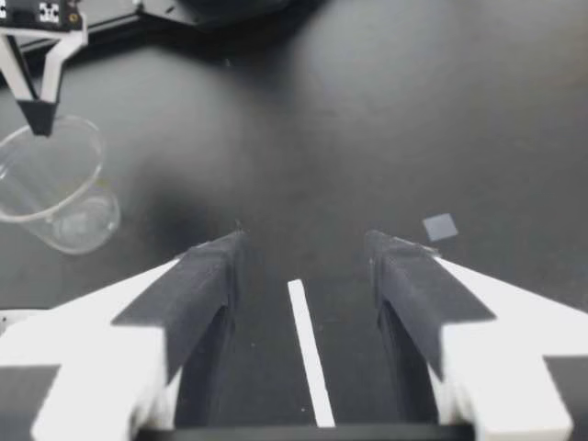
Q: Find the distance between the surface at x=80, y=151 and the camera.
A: 0.44 m.
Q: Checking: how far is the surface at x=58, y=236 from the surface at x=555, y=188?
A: 0.35 m.
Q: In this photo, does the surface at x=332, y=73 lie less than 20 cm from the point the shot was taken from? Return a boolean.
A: False
